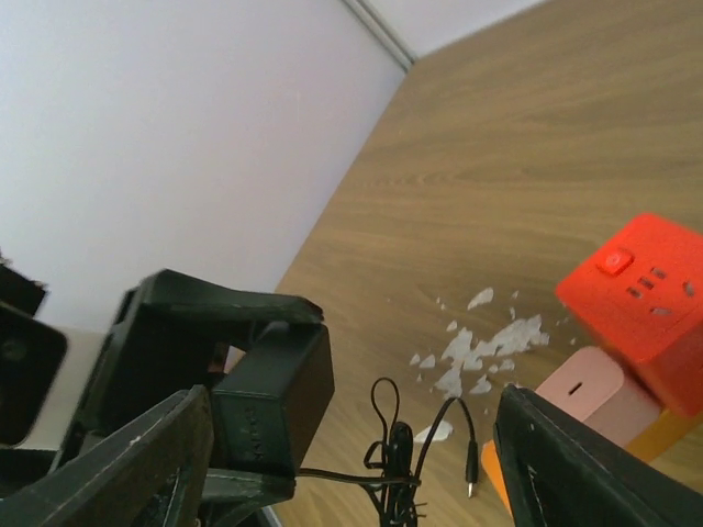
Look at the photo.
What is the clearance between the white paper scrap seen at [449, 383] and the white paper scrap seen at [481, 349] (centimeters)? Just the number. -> 1.9
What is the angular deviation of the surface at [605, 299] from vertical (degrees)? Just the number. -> 88
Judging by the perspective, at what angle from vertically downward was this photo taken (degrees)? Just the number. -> 62
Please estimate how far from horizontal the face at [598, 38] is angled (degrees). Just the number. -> 0
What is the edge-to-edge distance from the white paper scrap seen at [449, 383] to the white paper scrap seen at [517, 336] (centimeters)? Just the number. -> 3.6
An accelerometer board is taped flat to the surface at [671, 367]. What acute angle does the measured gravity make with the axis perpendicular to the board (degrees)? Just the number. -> 89
